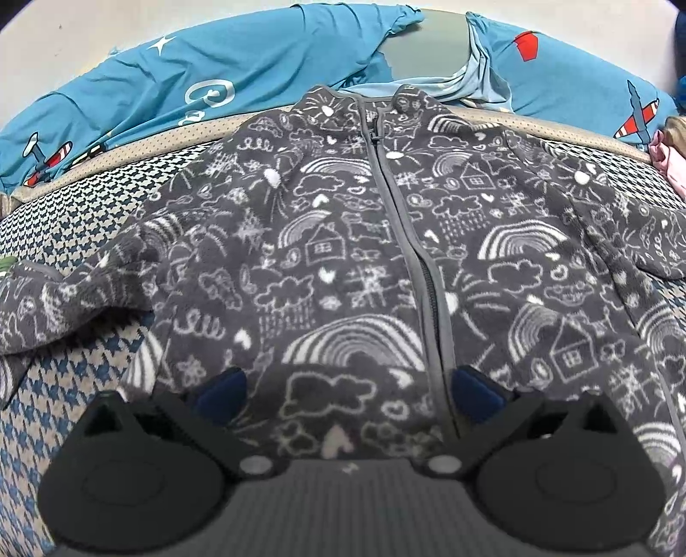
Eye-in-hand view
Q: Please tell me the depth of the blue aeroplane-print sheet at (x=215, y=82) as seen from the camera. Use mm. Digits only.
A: 339
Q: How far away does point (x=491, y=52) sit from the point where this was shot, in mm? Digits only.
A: 321
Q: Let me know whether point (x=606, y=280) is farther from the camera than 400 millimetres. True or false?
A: False
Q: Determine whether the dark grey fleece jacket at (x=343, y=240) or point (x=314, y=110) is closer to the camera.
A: dark grey fleece jacket at (x=343, y=240)
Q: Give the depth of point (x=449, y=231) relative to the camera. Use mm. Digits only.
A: 225
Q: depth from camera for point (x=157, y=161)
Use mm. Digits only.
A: 339
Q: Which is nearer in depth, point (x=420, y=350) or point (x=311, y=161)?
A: point (x=420, y=350)
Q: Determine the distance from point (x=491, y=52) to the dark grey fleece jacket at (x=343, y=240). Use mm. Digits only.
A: 385
